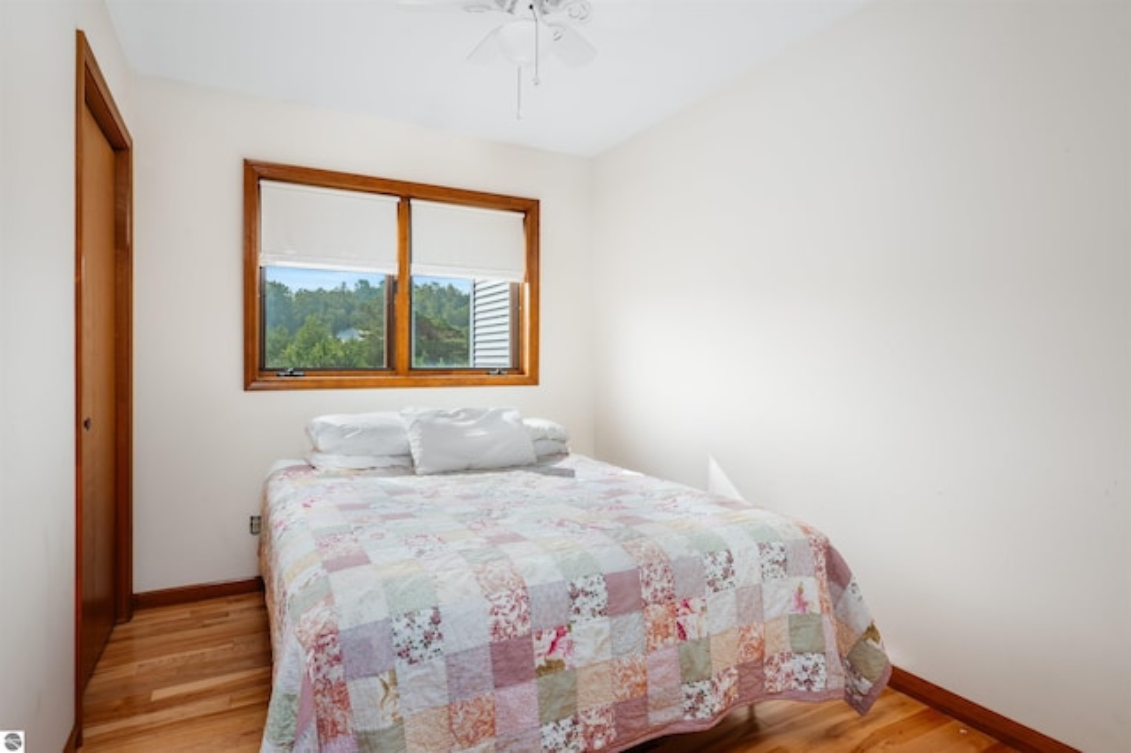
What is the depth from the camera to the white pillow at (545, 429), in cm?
337.4
